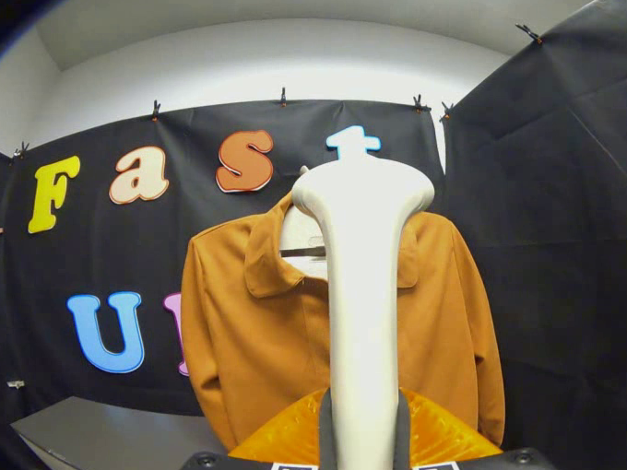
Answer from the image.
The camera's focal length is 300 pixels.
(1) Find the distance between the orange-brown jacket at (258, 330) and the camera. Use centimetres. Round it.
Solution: 37 cm
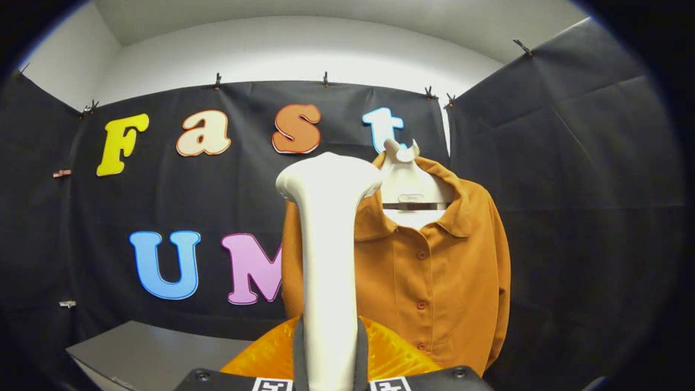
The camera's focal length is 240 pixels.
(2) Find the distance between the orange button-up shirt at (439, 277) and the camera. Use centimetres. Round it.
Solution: 38 cm
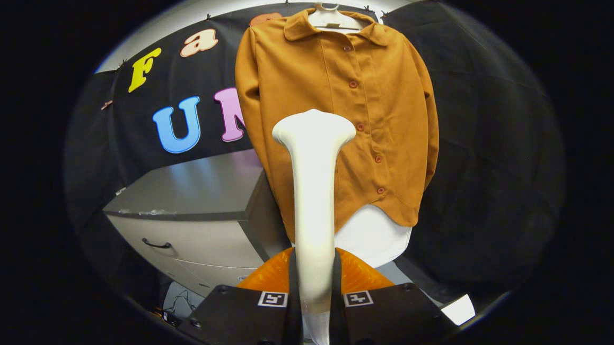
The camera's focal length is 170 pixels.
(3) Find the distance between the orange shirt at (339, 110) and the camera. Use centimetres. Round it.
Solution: 31 cm
